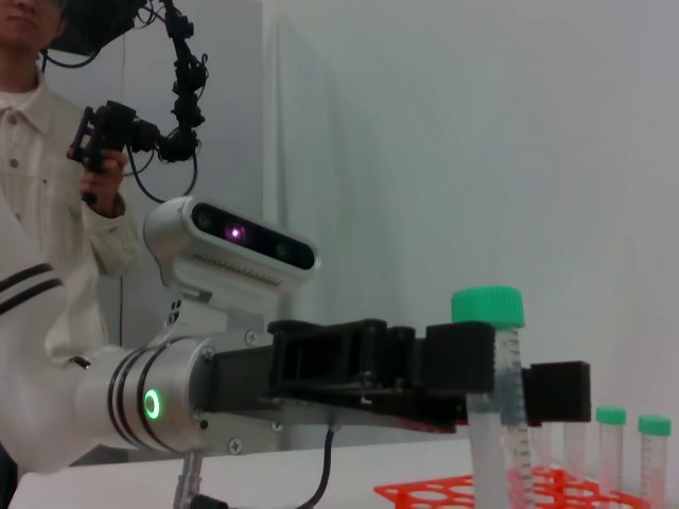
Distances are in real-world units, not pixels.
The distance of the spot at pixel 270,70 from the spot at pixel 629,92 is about 1.24m.
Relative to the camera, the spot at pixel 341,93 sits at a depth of 1.42m.
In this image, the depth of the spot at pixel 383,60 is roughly 1.25m.
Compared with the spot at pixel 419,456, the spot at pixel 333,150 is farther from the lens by 0.67m.
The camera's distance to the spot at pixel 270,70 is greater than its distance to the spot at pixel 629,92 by 1.07m.
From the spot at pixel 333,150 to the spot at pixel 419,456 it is 0.83m.
